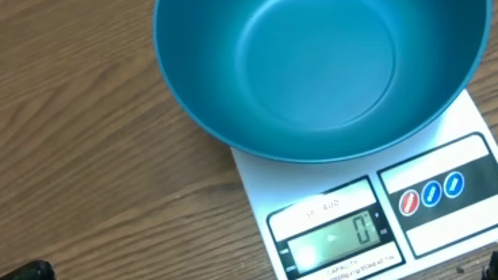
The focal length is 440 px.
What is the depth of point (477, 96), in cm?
29.6
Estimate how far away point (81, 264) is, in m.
0.30
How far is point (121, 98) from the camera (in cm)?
33.8
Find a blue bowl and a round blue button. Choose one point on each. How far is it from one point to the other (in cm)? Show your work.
Blue bowl: pixel (325, 0), depth ~ 29.1 cm
Round blue button: pixel (431, 194), depth ~ 26.3 cm
Gap across the image ~ 13.8 cm
Depth gap = 29.1 - 26.3 = 2.8 cm
Distance = sqrt(gap across the image**2 + depth gap**2) = sqrt(13.8**2 + 2.8**2) = 14.1 cm
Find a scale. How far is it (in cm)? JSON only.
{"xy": [368, 218], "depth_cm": 26.4}
